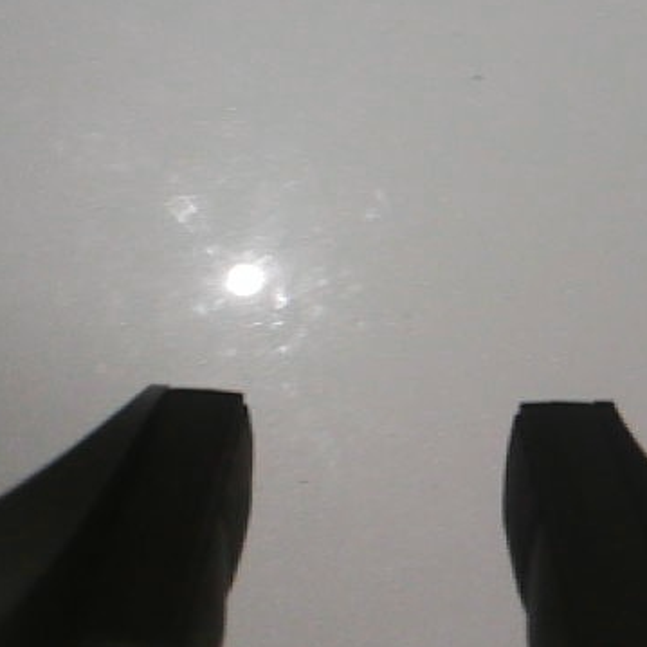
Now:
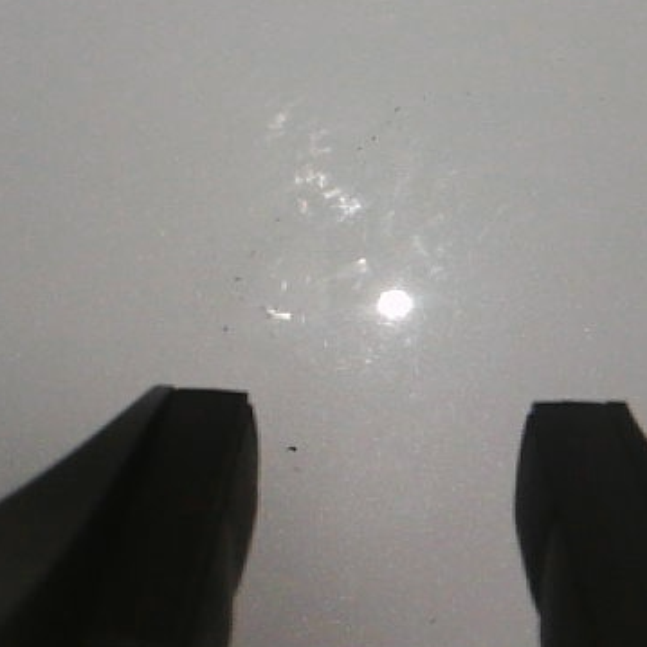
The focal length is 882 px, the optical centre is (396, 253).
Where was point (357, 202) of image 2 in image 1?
hidden
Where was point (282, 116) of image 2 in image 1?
hidden
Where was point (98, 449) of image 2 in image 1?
on the gripper
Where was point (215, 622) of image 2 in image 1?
on the gripper
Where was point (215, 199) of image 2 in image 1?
hidden
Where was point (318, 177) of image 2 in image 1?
hidden
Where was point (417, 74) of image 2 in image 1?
hidden
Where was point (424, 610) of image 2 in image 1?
out of view
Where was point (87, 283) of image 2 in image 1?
out of view
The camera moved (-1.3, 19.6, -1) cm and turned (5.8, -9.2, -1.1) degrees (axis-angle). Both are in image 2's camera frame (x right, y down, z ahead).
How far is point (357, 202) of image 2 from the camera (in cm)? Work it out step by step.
Match in image 1: hidden, so can't triangulate
Estimated depth ≈ 34.1 cm
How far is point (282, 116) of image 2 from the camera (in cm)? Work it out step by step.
Match in image 1: hidden, so can't triangulate
Estimated depth ≈ 37.1 cm
